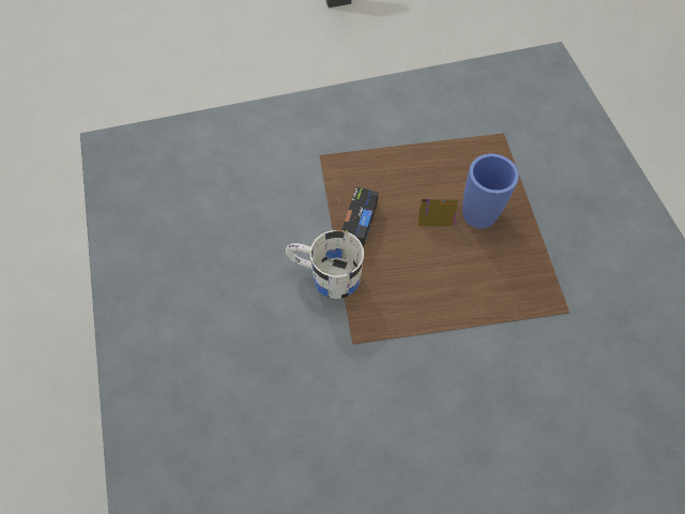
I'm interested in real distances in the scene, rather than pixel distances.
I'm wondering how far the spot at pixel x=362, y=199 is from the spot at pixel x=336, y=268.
about 11.4 centimeters
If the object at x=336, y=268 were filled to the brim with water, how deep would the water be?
about 7.1 centimeters
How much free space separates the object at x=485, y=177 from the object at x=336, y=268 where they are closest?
about 17.9 centimeters
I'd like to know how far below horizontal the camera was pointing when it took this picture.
about 60 degrees
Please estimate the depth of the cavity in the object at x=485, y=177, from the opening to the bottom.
about 10.2 centimeters
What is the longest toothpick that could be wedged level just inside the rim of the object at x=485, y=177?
about 6.0 centimeters
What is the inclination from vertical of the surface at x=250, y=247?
about 90 degrees
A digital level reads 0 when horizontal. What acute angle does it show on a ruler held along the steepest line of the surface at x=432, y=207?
about 72 degrees
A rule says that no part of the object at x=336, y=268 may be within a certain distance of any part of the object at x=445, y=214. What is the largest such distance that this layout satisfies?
about 12.1 centimeters
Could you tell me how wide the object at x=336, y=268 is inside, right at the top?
about 7.1 centimeters
